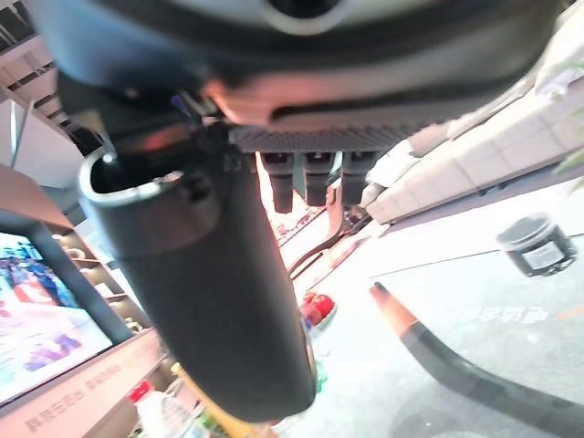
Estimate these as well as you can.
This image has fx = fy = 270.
Could you estimate how far point (260, 409) is from the camera? A rough figure will do.

Approximately 3 in

Can you tell how far point (214, 354) is from the camera? A rough figure will do.

Approximately 3 in

What is the depth separation between point (507, 42) and point (329, 307), the farther of the two? A rough figure will do.

Approximately 27 in

Not the pixel distance, the real one: how far is point (144, 86) from point (329, 307)? A rough figure will do.

Approximately 29 in

Can you tell how far point (159, 278) is from the camera? A rough figure will do.

Approximately 3 in

Going by depth from the camera, is point (165, 340) the nearer one relative to point (144, 86)? Write 1 for yes and 0 for no.

0

